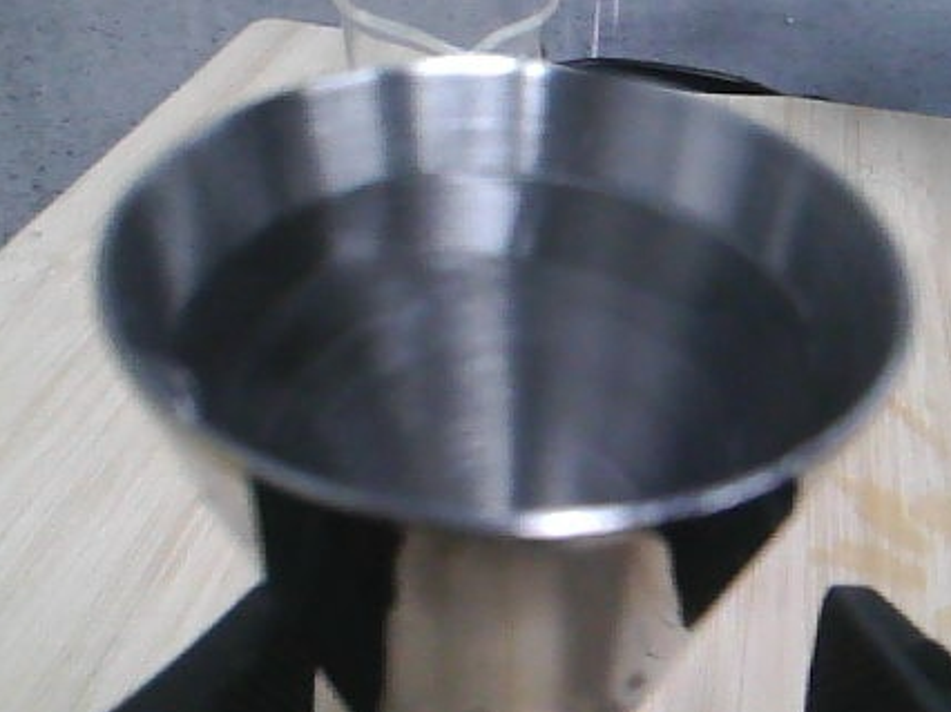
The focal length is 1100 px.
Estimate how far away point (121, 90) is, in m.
0.362
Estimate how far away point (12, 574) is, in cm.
18.6
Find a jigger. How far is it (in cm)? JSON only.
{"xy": [503, 338], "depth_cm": 9.3}
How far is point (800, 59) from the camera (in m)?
0.423
